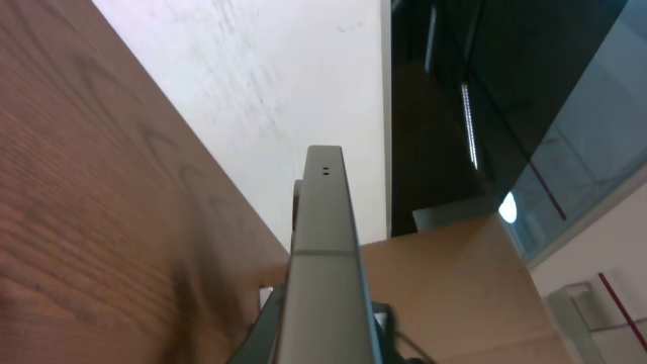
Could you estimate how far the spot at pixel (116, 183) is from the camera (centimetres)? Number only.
36.6
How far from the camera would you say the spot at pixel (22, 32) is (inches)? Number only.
11.4
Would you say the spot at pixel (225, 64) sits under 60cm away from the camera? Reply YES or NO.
YES
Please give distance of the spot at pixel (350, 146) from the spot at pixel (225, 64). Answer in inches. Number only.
12.7
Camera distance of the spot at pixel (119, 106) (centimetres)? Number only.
40.1
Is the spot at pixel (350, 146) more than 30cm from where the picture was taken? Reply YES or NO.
YES
